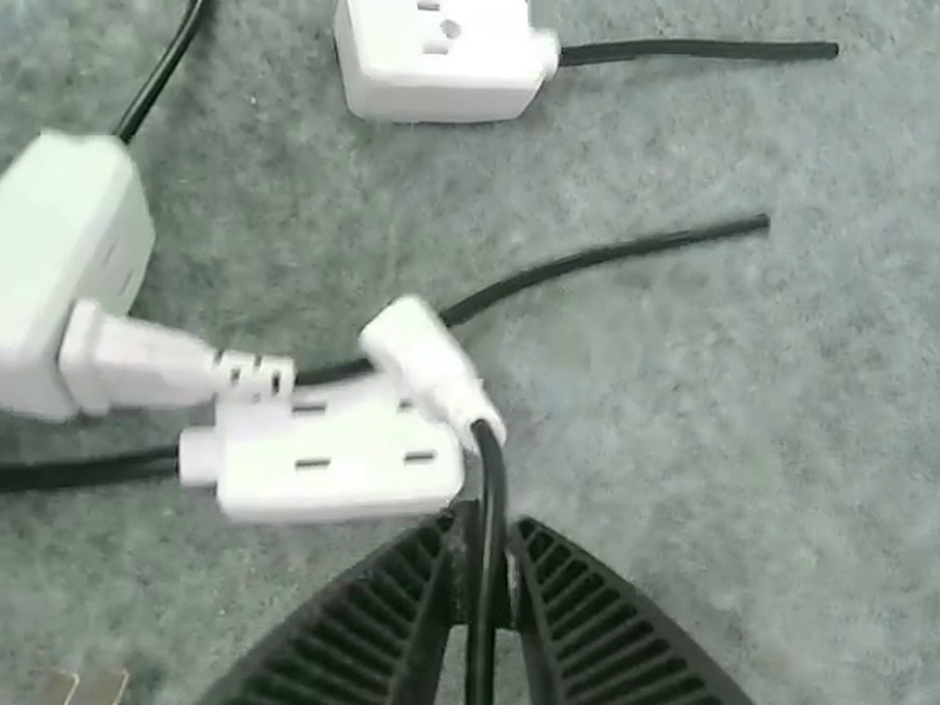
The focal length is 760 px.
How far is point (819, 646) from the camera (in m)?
0.21
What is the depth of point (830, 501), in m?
0.23
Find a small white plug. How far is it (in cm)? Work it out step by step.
Location: (409, 342)
Endpoints: (417, 402), (465, 354)
Span in the image = sqrt((465 - 417)^2 + (402 - 354)^2) = 68 px
Real span: about 1.4 cm
Distance = focal length * real span / span in the image = 760 * 1.4 / 68 = 15.6 cm
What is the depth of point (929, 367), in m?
0.26
